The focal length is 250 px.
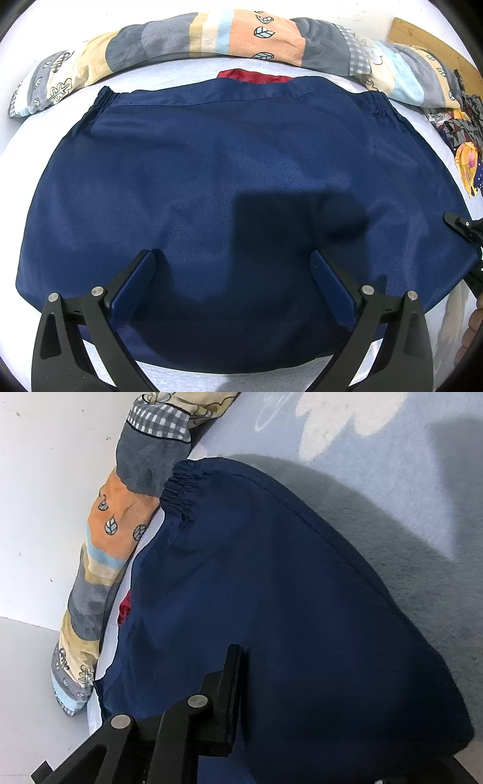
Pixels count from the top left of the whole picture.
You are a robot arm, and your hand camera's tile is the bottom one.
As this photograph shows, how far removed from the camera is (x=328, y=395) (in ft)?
0.49

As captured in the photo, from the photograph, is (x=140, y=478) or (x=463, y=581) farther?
(x=140, y=478)

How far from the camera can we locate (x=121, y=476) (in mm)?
419

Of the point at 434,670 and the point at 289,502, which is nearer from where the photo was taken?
the point at 434,670

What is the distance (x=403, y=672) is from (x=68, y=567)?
126.5 cm

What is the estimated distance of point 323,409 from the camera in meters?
0.15

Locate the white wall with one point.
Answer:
[3, 448]

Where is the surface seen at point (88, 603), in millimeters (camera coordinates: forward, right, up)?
(557, -381, -42)

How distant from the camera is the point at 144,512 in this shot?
450mm

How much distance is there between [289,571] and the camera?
0.12 m

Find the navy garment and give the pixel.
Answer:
(291, 613)

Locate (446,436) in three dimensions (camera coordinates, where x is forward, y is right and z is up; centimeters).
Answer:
(7.5, 9.5, 7.2)

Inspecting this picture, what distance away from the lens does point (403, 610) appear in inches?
3.39

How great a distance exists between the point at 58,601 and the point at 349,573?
139.0 cm

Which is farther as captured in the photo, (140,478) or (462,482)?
(140,478)

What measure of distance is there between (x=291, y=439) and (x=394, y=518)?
0.391 ft

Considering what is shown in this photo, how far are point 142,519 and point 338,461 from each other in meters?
0.41

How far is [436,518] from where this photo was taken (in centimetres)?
7.9

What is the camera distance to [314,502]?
0.455 ft
